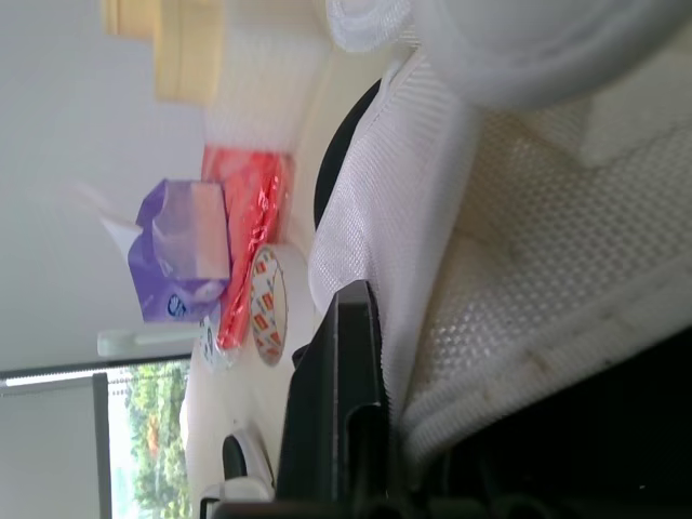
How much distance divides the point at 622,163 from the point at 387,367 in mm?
53

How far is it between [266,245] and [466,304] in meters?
0.266

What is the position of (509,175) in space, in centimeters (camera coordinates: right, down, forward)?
(2.6, -1.4, 6.8)

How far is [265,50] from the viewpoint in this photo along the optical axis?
23.3cm

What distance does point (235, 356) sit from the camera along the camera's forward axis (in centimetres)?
43.5

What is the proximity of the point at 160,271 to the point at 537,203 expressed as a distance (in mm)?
368

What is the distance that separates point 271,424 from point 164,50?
0.292 m

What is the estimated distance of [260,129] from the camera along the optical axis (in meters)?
0.274

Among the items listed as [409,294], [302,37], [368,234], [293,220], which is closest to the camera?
[409,294]

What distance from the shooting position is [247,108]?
0.261 metres

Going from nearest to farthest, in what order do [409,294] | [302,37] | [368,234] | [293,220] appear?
1. [409,294]
2. [368,234]
3. [302,37]
4. [293,220]

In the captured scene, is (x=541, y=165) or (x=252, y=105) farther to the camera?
(x=252, y=105)

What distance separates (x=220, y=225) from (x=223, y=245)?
0.019m

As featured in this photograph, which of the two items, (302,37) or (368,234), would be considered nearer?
(368,234)

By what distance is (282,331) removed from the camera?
0.304m

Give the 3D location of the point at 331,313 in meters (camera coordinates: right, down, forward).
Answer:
(-0.002, 0.008, 0.068)

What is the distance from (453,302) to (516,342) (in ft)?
0.034

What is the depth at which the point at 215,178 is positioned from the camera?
1.274 feet

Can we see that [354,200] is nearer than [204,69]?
Yes

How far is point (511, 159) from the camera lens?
0.229ft

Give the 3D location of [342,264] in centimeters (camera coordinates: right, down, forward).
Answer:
(-0.1, 0.0, 11.2)

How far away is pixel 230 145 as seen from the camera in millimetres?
281

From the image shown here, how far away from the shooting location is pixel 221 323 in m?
0.409
